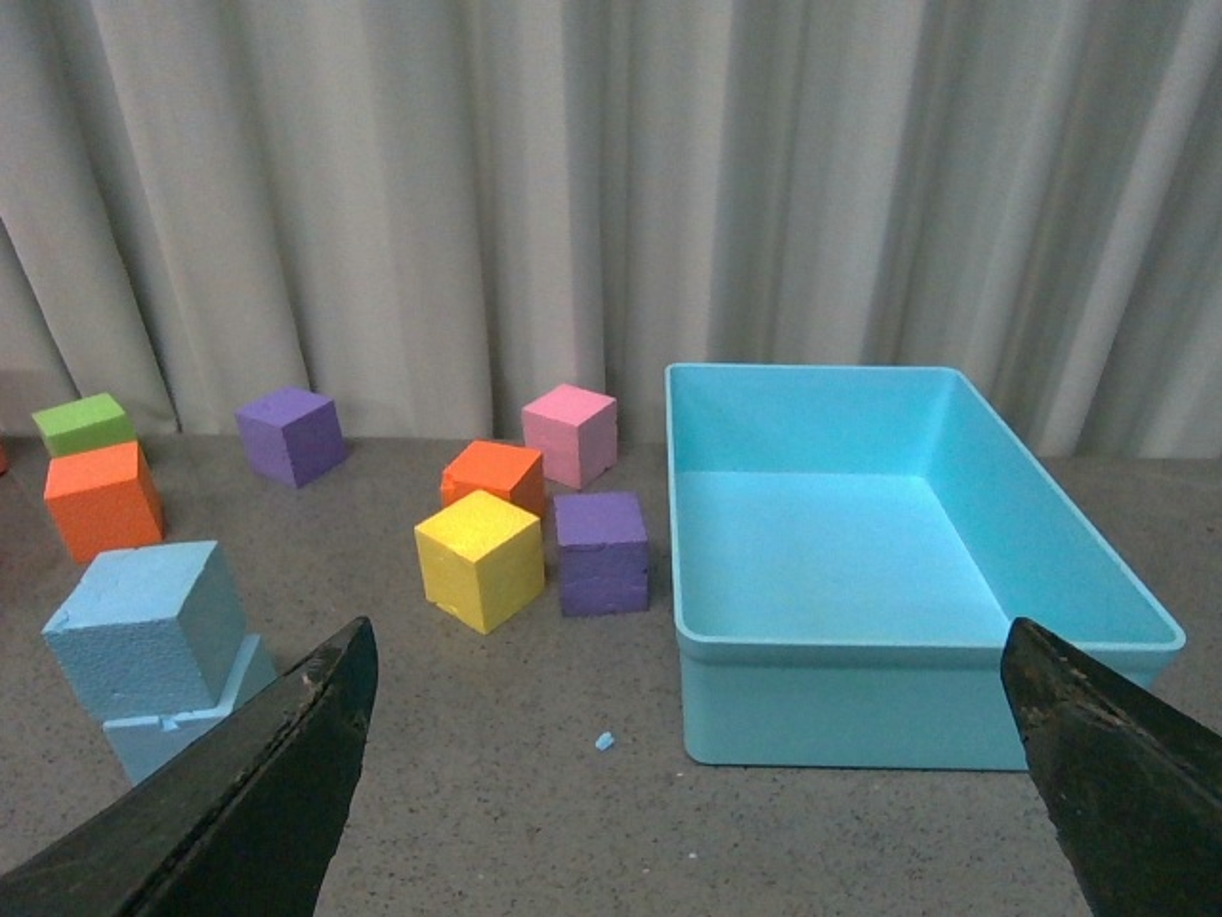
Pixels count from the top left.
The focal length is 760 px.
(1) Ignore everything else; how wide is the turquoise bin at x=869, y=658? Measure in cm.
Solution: 29 cm
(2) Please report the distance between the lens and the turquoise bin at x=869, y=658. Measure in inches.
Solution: 14 in
